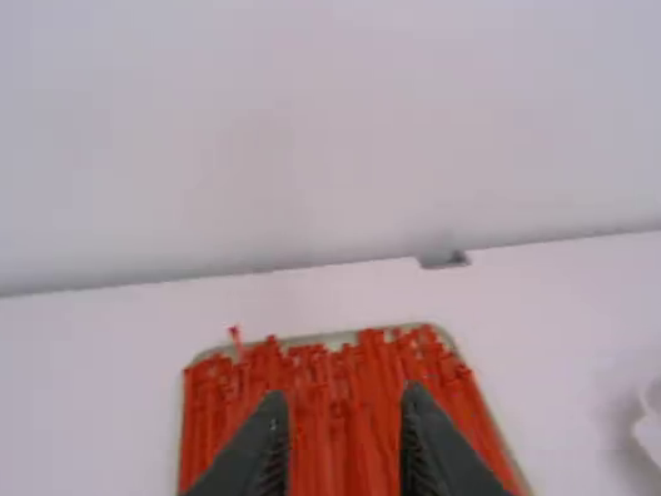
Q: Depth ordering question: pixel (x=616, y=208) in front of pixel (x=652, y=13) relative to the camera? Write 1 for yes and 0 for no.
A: 0
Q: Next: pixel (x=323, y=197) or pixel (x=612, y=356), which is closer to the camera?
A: Pixel (x=612, y=356).
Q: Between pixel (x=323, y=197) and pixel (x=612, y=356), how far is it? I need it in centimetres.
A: About 35.2 cm.
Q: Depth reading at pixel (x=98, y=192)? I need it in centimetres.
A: About 52.9 cm.
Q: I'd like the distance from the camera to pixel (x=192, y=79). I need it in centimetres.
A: About 48.3 cm.
